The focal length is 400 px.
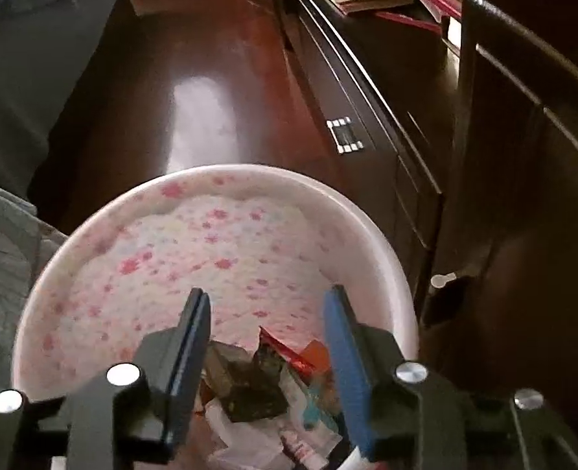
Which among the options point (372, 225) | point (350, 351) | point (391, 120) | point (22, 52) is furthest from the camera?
point (22, 52)

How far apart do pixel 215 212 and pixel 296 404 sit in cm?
20.0

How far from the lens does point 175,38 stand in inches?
60.07

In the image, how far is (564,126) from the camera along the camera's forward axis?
0.12m

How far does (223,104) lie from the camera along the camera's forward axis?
1.14m

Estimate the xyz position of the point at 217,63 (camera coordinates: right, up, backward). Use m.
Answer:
(-0.251, 0.603, -1.303)

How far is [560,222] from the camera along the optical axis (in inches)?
5.40

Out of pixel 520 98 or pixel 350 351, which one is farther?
pixel 520 98

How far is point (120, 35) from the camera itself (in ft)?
5.04

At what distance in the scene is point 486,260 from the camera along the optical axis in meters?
0.23

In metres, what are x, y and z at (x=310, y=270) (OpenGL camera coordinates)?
(0.016, -0.026, -0.295)

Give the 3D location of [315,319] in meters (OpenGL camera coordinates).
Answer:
(0.024, -0.078, -0.360)

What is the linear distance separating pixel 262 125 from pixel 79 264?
86.4 centimetres

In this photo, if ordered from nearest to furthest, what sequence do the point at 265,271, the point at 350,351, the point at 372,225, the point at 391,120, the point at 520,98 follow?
the point at 350,351 < the point at 520,98 < the point at 372,225 < the point at 265,271 < the point at 391,120

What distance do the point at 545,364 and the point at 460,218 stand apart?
0.12 metres

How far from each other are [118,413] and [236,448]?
30.8 centimetres

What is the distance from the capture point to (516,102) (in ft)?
0.47

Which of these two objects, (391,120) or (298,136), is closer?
(391,120)

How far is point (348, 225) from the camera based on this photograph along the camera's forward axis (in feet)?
0.69

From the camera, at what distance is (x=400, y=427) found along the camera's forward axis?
0.224 ft

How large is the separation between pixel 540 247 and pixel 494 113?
6.7 centimetres

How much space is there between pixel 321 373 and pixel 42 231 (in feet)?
1.04

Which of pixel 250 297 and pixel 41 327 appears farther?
pixel 250 297
